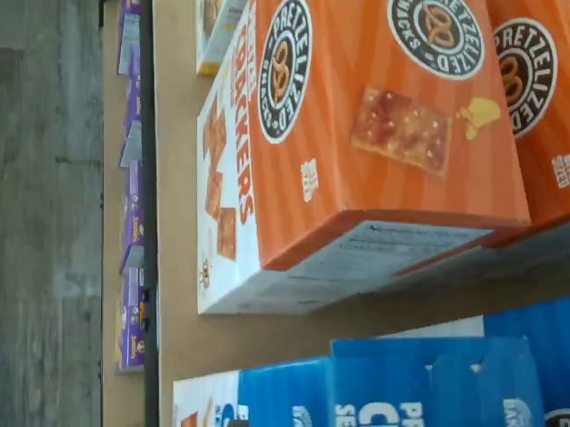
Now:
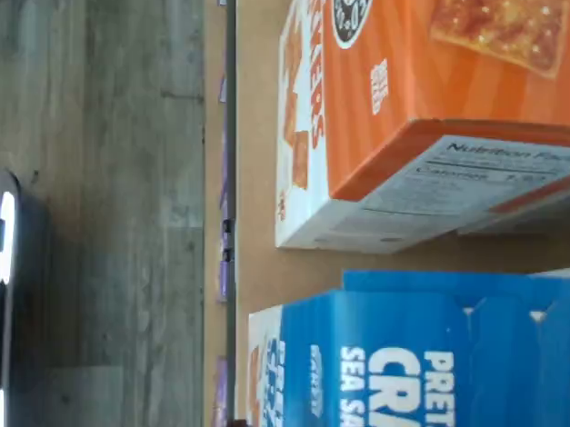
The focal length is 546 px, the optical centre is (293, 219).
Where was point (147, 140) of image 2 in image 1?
[40, 206]
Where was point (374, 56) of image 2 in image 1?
[303, 154]
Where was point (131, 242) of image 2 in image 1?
[20, 314]
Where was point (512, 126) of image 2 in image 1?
[415, 213]
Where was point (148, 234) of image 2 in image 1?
[40, 305]
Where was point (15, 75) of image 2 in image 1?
out of view
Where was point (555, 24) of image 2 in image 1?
[443, 135]
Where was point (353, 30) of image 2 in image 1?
[281, 130]
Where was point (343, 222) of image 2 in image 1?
[268, 288]
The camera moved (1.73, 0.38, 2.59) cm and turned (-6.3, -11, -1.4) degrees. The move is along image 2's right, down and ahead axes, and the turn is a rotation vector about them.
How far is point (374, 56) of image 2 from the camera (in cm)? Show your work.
Same point in image 1: (303, 154)
Lens distortion: small
Without the rotation = (303, 154) rotated by (6.3, 11, 1.4) degrees = (413, 91)
Disparity in x = 413 − 374 = 39 px
Pixels from centre = 413 − 293 = 120 px
Depth = (focal length × move right − pixels from centre × move ahead) / disparity = (546 × 1.73 − 120 × 2.59) / 39 = (944.58 − 310.8) / 39 = 633.78 / 39 = 16.3 cm
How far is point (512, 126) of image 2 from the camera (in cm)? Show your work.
Same point in image 1: (415, 213)
Lens distortion: small
Without the rotation = (415, 213) rotated by (6.3, 11, 1.4) degrees = (534, 155)
Disparity in y = 155 − 126 = 29 px
Pixels from centre = 155 − 219 = -64 px
Depth = (focal length × move down − pixels from centre × move ahead) / disparity = (546 × 0.38 − (-64) × 2.59) / 29 = (207.48 − (-165.76)) / 29 = 373.24 / 29 = 12.9 cm
